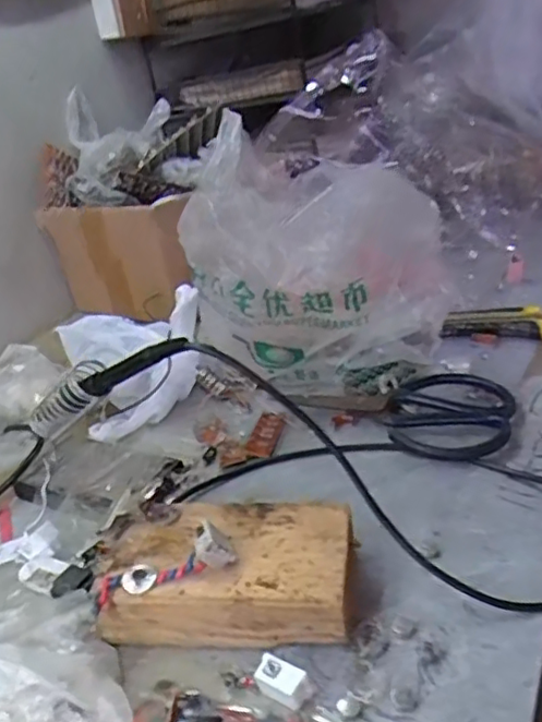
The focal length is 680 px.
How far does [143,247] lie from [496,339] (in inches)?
15.27

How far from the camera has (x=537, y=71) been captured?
2.795 ft

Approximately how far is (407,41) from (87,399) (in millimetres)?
872

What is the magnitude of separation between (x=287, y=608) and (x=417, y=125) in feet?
1.996

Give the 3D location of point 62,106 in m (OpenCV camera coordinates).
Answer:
(-0.249, -0.304, 0.816)

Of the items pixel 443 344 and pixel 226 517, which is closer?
pixel 226 517

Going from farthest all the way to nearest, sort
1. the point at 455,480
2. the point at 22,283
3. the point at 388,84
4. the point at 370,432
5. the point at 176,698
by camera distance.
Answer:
the point at 22,283
the point at 388,84
the point at 370,432
the point at 455,480
the point at 176,698

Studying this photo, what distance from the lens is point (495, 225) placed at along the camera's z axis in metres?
0.871

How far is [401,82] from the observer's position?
0.750 meters

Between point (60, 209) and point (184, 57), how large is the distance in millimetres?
298

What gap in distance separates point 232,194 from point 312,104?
0.678 feet

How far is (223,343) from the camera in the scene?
58.9 cm

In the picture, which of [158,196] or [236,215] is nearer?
[236,215]

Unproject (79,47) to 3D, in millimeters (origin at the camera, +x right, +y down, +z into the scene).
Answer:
(-231, -377, 823)

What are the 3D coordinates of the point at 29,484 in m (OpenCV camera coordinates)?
(-0.186, 0.096, 0.519)

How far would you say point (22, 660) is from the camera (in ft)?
1.097

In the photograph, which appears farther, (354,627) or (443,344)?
(443,344)

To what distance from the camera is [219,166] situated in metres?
0.598

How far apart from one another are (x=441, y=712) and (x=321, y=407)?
0.890 ft

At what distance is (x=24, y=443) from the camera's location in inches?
22.05

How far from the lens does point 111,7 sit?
835 millimetres

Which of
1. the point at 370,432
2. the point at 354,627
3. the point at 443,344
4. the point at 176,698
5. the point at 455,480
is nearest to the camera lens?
the point at 176,698

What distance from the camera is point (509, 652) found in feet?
1.152
